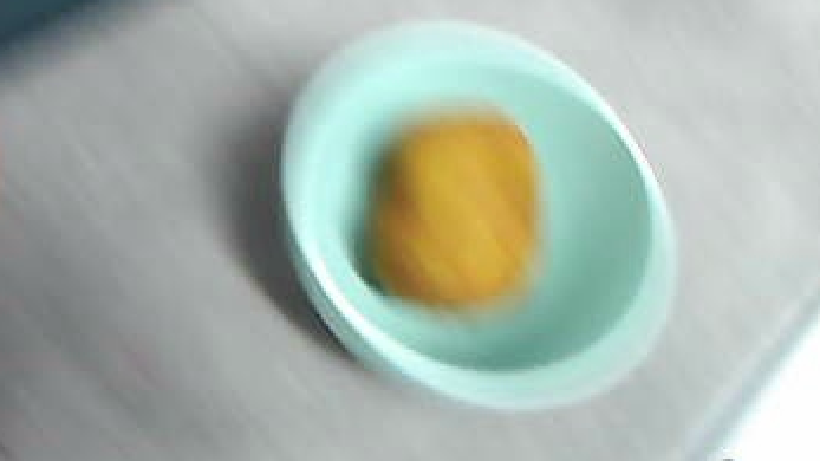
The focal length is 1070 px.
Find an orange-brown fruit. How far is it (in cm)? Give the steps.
Pixel: (457, 197)
Opposite edges: (451, 305), (459, 114)
Apparent size = sqrt((459 - 451)**2 + (305 - 114)**2) = 191 px
Physical size ~ 6.2 cm
Depth = focal length * physical size / apparent size = 1070 * 6.2 / 191 = 34.7 cm
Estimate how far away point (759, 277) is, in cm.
41.5
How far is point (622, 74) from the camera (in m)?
0.433
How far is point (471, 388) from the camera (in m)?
0.326
